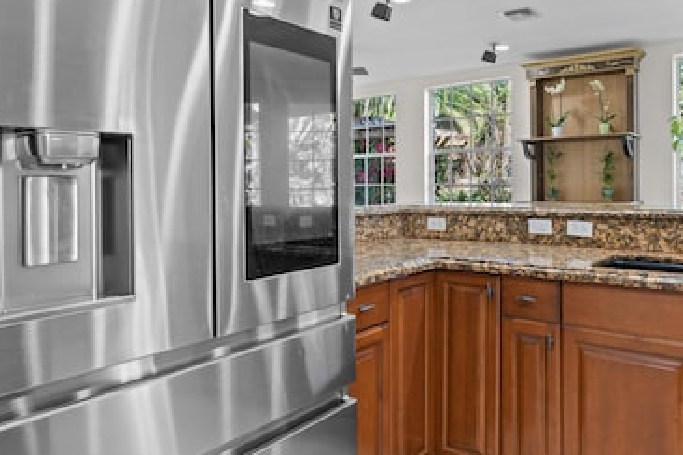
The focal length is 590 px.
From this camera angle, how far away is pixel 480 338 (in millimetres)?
2261

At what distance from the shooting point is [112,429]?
111cm

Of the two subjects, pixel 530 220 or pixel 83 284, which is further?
pixel 530 220

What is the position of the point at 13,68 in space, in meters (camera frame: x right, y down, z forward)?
(-0.47, -0.24, 0.94)

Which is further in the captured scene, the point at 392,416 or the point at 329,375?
the point at 392,416

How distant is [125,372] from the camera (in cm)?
113

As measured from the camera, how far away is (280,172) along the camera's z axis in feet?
4.44

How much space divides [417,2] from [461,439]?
10.2ft

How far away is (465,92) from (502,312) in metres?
5.27

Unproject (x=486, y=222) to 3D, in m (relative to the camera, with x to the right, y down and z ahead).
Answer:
(0.76, -0.03, 3.00)

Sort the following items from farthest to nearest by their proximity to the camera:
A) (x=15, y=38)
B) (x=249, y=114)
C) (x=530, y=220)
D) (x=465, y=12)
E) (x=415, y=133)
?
(x=415, y=133), (x=465, y=12), (x=530, y=220), (x=249, y=114), (x=15, y=38)

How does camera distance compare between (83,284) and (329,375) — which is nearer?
(83,284)

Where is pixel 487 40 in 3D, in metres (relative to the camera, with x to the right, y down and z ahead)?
(1.39, -1.78, 5.28)

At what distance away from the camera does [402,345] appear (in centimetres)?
222

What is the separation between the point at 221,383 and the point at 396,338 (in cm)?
102

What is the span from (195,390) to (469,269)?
4.31 ft

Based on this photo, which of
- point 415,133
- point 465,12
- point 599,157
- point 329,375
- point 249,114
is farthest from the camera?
point 415,133

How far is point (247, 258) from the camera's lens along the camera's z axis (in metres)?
1.28

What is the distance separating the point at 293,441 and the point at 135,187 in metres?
0.71

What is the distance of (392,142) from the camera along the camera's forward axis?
25.5 ft

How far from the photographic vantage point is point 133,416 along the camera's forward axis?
113 centimetres

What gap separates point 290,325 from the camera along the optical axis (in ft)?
4.73

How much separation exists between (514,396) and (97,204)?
1.69 m
